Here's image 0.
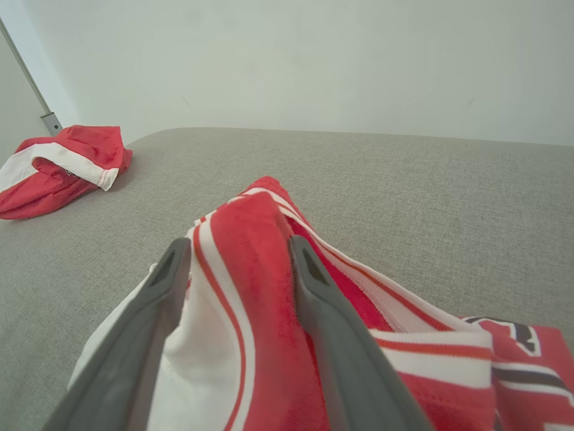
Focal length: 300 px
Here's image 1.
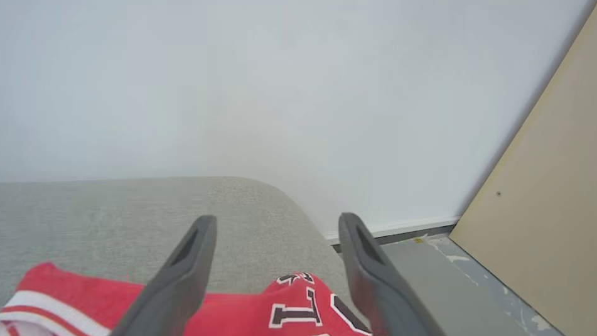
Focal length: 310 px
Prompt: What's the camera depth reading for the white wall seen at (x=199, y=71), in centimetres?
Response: Roughly 44.3 centimeters from the viewpoint.

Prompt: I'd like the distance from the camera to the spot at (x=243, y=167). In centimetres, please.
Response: About 53.6 centimeters.

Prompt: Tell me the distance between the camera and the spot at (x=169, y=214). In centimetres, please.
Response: Estimated at 30.9 centimeters.

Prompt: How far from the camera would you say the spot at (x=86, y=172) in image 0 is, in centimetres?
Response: Maybe 33.6 centimeters.

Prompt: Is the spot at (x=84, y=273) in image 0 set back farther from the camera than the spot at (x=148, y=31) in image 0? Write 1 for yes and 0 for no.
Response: 0

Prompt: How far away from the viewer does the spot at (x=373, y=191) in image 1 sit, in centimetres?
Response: 70.7 centimeters.

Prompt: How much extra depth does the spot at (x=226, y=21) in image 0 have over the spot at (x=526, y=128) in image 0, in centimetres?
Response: 11.7 centimeters, approximately.

